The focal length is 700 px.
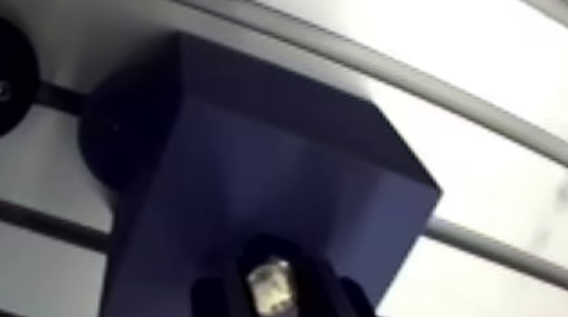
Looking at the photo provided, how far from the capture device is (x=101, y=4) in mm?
221

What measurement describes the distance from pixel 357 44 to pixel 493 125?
66 mm

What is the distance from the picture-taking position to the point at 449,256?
0.280 metres

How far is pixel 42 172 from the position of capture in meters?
0.241

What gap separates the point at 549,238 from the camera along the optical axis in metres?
0.284

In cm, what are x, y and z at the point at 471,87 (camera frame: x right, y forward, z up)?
(7.1, 25.2, 2.7)

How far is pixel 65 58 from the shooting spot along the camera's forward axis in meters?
0.227

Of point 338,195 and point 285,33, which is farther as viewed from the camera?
point 285,33

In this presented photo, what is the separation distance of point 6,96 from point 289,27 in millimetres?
99

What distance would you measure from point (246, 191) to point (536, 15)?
0.141m

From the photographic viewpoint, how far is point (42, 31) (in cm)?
22.1

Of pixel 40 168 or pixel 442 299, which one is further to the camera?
pixel 442 299

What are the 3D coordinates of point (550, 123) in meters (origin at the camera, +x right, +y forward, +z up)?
(0.107, 0.262, 0.015)

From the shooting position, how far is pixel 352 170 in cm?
17.8

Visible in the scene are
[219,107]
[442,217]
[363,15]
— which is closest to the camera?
[219,107]

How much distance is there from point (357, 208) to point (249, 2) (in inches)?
3.50

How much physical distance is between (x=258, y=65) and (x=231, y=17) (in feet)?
0.072

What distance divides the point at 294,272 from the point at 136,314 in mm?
46

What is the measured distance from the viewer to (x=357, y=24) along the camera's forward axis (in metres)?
0.236

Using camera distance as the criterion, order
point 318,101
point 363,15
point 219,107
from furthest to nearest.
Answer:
point 363,15
point 318,101
point 219,107

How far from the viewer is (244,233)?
0.589ft

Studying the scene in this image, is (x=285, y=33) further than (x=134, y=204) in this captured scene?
Yes

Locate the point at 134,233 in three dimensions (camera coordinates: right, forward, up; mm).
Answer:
(-39, 175, -19)
